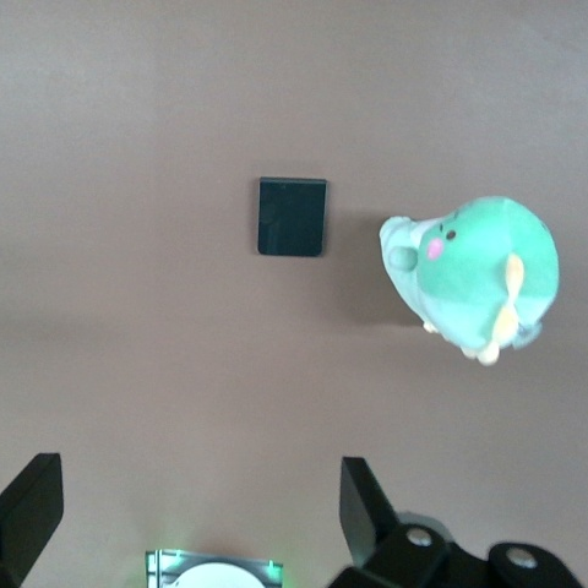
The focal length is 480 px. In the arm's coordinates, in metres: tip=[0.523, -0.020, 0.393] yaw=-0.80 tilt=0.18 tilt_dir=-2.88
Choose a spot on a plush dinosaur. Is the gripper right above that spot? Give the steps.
Plush dinosaur: pixel (474, 270)
Going straight down, the gripper lands at: (253, 255)
Offset right in the image ≈ 0.175 m
Offset up in the image ≈ 0.024 m, ignoring height (the point only appears below the landing spot because of the viewpoint)
Image right, in the arm's axes = (cos(yaw), sin(yaw)) = (cos(-0.80), sin(-0.80)) = (0.697, -0.717)
Image up, in the arm's axes = (-sin(yaw), cos(yaw)) = (0.717, 0.697)
Move = offset right * image right + offset up * image up = 0.175 * (0.697, -0.717) + 0.024 * (0.717, 0.697) = (0.139, -0.109) m
New position = tip + move = (0.523, -0.020) + (0.139, -0.109) = (0.662, -0.129) m
Distance to move = sqrt(0.139^2 + (-0.109)^2) = 0.177 m
Lined up (within 0.02 m)? 0.177 >= 0.02, so no
